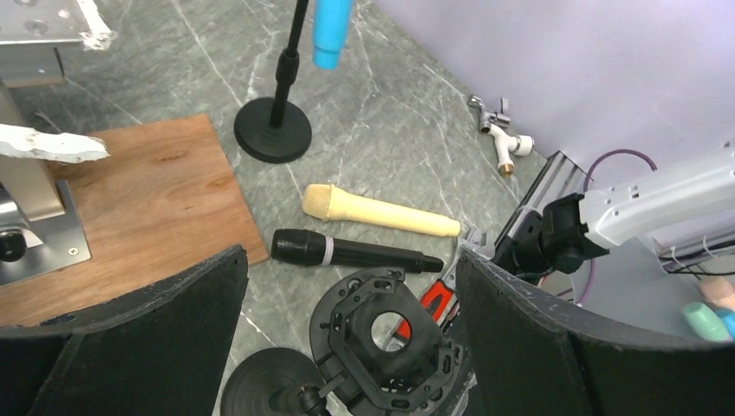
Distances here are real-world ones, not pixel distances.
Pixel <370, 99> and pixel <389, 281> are 45.1 cm apart.
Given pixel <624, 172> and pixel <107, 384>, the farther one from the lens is pixel <624, 172>.
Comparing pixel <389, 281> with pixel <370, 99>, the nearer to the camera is pixel <389, 281>.
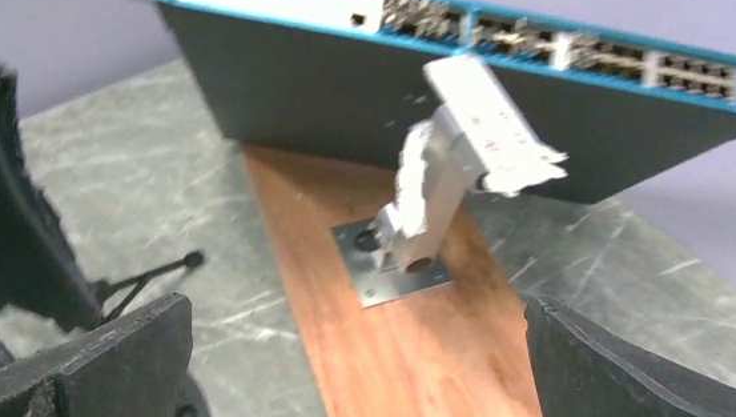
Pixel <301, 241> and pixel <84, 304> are 33.8 cm apart.
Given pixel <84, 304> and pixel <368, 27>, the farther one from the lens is pixel <368, 27>.
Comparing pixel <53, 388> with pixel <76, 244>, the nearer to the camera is pixel <53, 388>.
